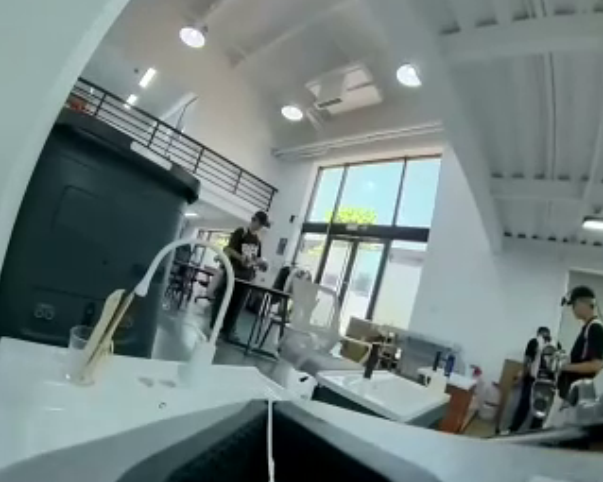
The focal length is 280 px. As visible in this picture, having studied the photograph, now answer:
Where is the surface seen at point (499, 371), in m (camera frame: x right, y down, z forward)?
(3.126, 1.953, 3.750)

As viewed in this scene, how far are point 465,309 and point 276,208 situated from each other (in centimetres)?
489.2

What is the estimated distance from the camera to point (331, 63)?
535.5cm

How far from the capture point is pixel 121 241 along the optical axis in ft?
2.217

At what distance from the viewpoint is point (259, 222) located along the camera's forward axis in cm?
329.9

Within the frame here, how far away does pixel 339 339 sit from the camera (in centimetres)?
195.6

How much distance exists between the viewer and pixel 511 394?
10.436 ft

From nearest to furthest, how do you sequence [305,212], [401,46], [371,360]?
[371,360], [401,46], [305,212]

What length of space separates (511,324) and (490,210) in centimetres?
204.4

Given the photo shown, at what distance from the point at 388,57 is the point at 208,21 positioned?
11.655 feet

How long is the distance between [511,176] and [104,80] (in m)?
6.444

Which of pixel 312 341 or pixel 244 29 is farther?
pixel 244 29

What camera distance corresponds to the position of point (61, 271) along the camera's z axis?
54.1 cm

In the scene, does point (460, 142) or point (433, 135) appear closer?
point (460, 142)

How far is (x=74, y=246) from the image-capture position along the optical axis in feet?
1.856

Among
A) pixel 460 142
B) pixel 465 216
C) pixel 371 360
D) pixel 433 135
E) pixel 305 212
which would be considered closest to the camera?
pixel 371 360

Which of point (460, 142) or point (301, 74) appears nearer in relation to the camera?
point (460, 142)

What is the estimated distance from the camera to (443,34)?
62.24 inches

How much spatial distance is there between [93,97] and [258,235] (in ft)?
13.791

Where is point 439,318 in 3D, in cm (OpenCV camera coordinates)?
(236.1, 128.2, 454.7)

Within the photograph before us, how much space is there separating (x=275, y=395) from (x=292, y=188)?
6810 millimetres

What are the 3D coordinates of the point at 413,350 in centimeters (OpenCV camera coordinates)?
(191.6, 182.6, 451.0)

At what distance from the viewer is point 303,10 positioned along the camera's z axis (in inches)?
171.35
